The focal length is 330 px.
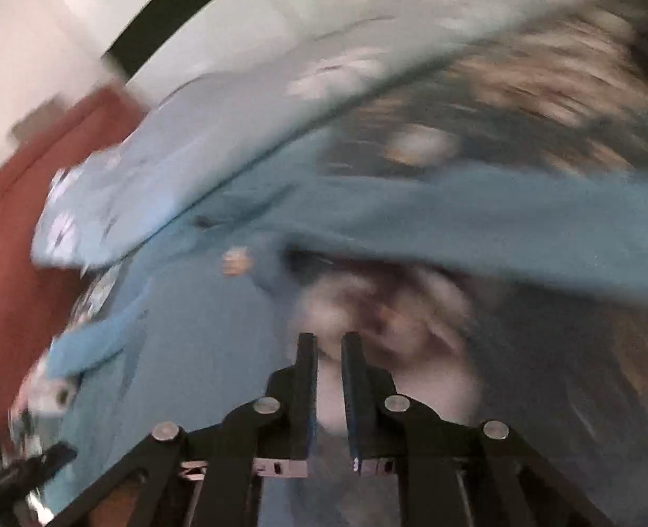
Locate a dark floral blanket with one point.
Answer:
(615, 397)

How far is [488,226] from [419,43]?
0.39 metres

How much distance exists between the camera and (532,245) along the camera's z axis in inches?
5.77

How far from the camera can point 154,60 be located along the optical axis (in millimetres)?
1460

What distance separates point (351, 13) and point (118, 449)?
1.83m

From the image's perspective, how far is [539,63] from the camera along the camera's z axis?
10.63 inches

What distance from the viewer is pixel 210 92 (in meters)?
1.19

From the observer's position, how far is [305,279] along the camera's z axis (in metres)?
0.27

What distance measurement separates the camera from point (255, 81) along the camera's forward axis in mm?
1038

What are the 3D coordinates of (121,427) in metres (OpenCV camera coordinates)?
(-0.244, 0.199, 0.297)

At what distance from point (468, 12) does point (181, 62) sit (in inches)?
68.02

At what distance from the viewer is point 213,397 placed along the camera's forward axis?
239 millimetres

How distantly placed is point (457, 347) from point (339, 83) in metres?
0.45

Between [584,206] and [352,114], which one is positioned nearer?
[584,206]

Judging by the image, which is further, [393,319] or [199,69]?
[199,69]

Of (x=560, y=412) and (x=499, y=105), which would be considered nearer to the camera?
(x=560, y=412)

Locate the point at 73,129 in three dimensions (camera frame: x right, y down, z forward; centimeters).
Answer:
(-116.8, -61.7, 107.3)

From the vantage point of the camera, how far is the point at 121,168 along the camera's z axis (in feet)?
2.97
